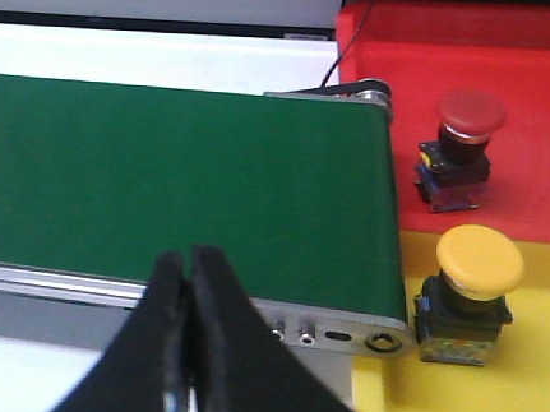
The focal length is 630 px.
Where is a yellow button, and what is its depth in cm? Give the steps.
Position in the image: (484, 264)
Edges: (457, 225), (503, 293)
Apparent span = √((503 - 457)² + (293 - 225)²) = 82 px
True span ≈ 3.7 cm
Depth = focal length · true span / apparent span = 630 · 3.7 / 82 = 28.4 cm
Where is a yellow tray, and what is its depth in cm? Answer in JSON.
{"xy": [532, 398], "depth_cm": 31.7}
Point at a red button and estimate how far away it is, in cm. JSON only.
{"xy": [470, 111], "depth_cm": 36.8}
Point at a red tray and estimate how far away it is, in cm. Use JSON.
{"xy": [528, 54], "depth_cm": 52.9}
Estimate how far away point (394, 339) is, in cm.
28.1
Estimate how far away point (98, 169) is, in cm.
35.7
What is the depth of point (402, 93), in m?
0.500
